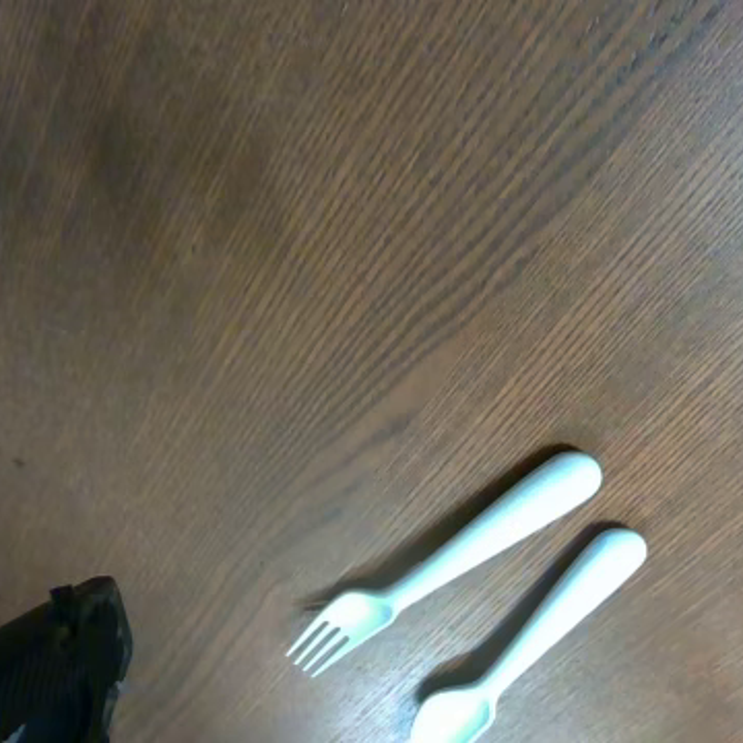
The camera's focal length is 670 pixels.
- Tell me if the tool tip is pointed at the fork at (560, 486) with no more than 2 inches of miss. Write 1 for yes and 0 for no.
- 0
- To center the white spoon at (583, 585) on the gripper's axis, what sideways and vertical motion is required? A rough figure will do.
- 2 inches to the right, 5 inches down
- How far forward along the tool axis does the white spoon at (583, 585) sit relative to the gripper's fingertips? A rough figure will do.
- approx. 5 inches
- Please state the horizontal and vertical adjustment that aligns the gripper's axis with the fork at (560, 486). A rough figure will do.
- 2 inches to the right, 3 inches down
